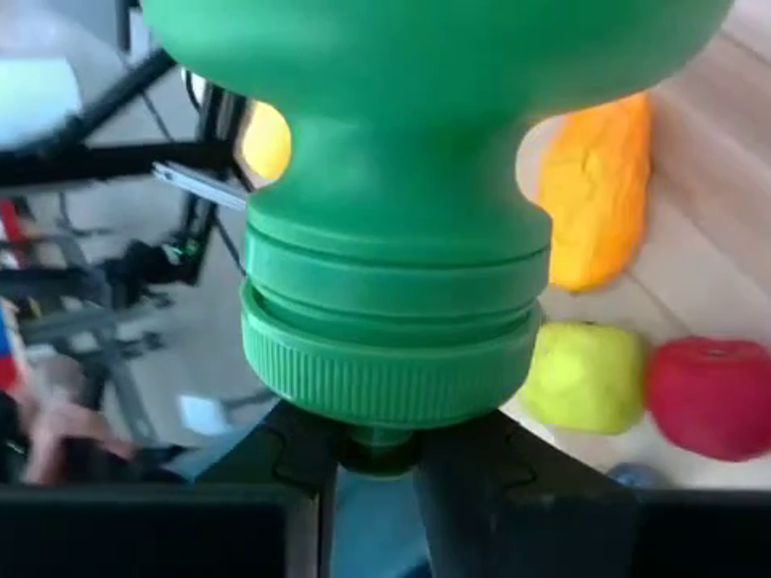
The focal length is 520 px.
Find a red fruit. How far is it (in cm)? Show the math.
Location: (720, 392)
Opposite edges: (722, 341), (722, 459)
Size in the image = 459 - 341 = 118 px
Actual size ≈ 5.9 cm
Distance = focal length × actual size / size in the image = 520 × 5.9 / 118 = 26.0 cm
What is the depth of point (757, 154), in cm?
26.2
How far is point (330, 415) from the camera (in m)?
0.076
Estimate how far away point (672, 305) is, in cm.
30.9
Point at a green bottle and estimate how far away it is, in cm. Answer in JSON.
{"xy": [399, 233], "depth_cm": 6.9}
